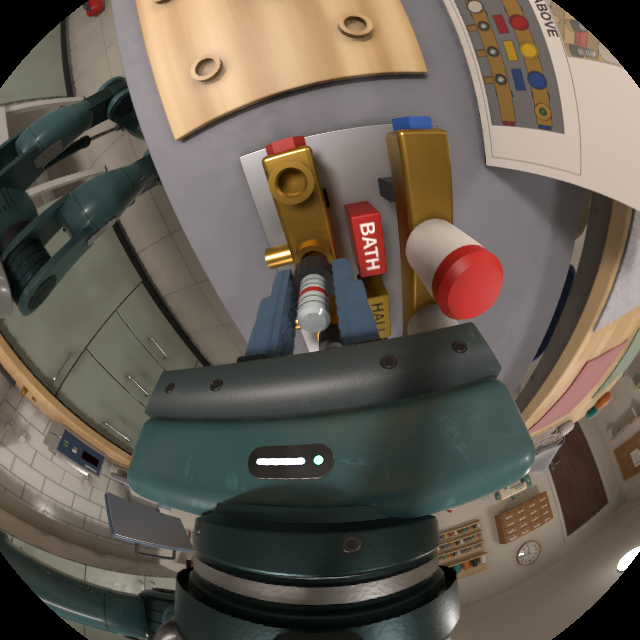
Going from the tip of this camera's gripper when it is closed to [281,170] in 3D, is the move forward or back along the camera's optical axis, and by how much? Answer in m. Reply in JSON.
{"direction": "back", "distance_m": 0.029}

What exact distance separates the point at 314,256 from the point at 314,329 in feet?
0.167

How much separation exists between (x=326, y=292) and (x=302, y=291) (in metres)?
0.013

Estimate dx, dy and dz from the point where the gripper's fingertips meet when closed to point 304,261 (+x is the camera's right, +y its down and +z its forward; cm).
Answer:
(-0.6, -0.8, -1.0)

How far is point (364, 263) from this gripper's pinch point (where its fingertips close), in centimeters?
4.6

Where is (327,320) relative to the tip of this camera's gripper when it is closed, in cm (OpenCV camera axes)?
(0.7, 2.7, -3.7)

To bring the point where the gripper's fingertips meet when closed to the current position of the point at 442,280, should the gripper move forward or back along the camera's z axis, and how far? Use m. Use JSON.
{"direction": "back", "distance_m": 0.049}

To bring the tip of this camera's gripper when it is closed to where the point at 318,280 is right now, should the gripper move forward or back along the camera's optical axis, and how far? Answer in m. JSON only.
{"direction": "back", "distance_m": 0.021}

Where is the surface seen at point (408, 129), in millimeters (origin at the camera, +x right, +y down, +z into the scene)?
(51, -109, 99)

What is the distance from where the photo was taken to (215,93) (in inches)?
4.50

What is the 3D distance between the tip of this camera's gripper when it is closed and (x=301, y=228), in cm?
3.9

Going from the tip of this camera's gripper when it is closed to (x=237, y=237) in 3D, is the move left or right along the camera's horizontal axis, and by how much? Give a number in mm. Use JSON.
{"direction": "left", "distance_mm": 75}

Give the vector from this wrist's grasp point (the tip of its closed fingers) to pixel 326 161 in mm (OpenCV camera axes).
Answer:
(9, -100, 11)

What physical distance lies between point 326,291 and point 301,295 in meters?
0.014

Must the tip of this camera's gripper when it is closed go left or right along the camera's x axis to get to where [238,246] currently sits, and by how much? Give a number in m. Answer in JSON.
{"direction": "left", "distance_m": 0.076}

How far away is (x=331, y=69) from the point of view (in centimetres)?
10.8

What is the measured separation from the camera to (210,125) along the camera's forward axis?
0.455 ft

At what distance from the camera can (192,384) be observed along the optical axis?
0.068 metres

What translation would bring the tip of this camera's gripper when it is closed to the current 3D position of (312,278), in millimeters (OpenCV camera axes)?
(-1, 4, -20)

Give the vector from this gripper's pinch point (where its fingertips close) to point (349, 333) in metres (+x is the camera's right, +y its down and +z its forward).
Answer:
(0.015, 0.032, -0.060)
